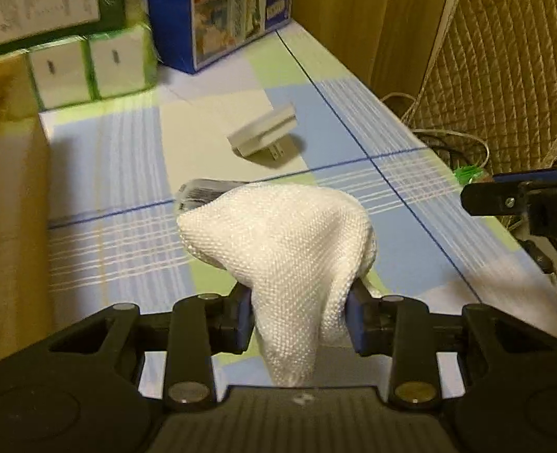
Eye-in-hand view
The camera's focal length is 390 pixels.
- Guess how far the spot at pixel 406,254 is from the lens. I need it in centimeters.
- 34.8 cm
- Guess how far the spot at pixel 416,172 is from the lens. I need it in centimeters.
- 42.6 cm
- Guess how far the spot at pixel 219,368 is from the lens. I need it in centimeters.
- 26.8 cm
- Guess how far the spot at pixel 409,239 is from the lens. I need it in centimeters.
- 35.9 cm
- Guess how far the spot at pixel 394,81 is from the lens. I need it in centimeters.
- 98.7 cm
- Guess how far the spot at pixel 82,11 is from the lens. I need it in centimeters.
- 38.5 cm
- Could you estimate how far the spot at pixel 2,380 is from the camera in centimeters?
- 5.7 cm
